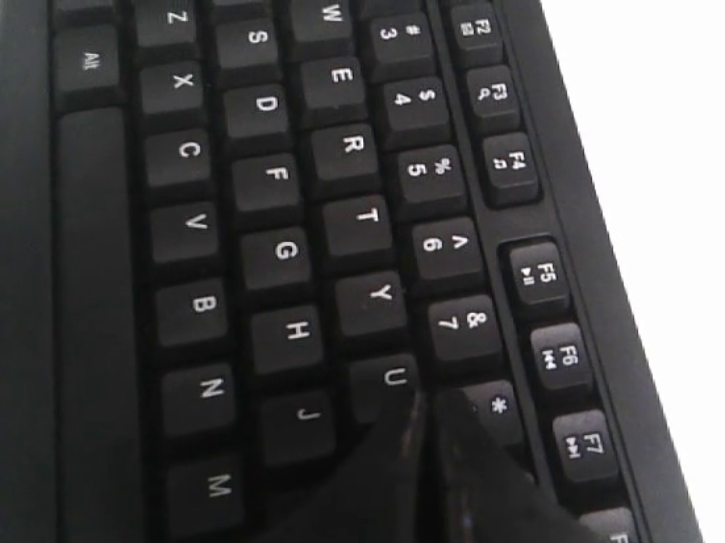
the keyboard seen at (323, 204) offset from gripper (L/R) (centimetres) = left by 2.3
up-down alignment to the keyboard, tool frame (centimetres) = up by 4.0
TCP to the keyboard along tool axis (centimetres) = 4.6
